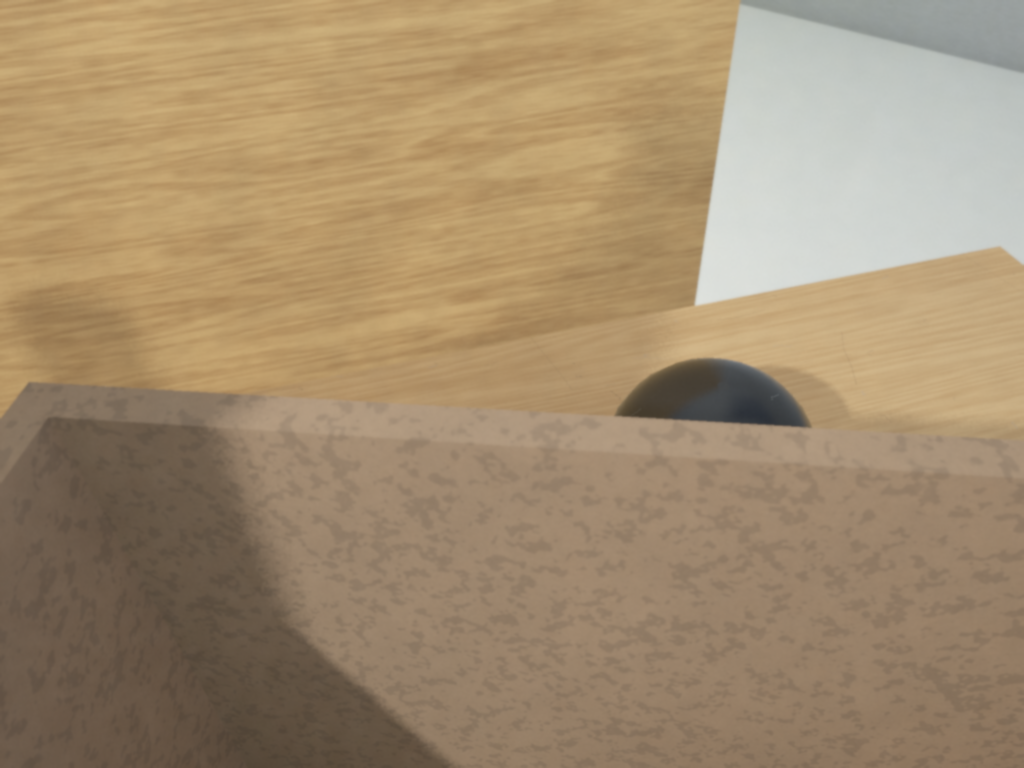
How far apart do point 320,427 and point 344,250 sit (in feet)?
1.57

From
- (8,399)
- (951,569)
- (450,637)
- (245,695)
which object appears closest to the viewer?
(951,569)

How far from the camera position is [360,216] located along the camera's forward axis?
0.56m

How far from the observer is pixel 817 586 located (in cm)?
12.5

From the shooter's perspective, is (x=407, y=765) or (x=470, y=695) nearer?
(x=470, y=695)

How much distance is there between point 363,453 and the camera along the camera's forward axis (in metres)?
0.12

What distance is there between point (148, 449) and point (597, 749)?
10.5cm

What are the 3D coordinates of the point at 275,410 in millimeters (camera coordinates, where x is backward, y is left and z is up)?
(-117, 33, -4)

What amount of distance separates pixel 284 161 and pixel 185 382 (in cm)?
18.9

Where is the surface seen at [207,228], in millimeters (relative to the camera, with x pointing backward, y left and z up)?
(-539, 193, 98)

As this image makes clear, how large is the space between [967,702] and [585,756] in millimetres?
72

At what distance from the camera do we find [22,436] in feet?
0.38

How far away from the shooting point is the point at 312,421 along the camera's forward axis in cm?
11.6

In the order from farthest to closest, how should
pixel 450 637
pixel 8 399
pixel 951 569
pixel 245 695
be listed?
pixel 8 399 → pixel 245 695 → pixel 450 637 → pixel 951 569

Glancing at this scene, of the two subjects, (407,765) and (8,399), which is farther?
(8,399)

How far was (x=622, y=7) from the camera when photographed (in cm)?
51.5

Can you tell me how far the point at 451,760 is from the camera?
0.593 ft

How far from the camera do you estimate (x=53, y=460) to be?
11.9 centimetres

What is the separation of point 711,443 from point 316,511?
0.06 meters

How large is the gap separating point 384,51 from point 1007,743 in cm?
45.9

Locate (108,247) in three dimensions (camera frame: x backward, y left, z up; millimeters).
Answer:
(-530, 251, 85)

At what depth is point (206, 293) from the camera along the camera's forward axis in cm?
56.9
